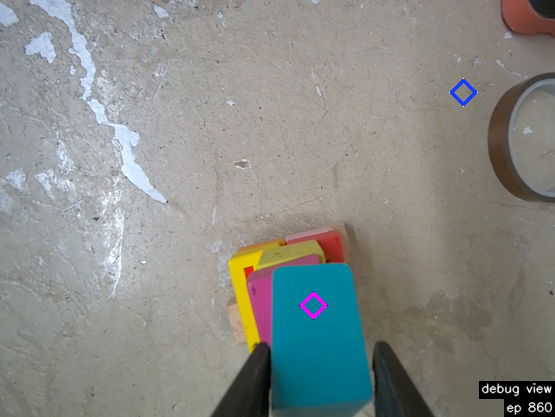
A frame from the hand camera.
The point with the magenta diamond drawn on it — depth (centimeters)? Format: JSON {"result_cm": 9.3}
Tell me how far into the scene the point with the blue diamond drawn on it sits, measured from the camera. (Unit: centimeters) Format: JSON {"result_cm": 19.4}
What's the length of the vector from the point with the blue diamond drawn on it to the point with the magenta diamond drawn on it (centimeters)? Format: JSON {"result_cm": 19.9}
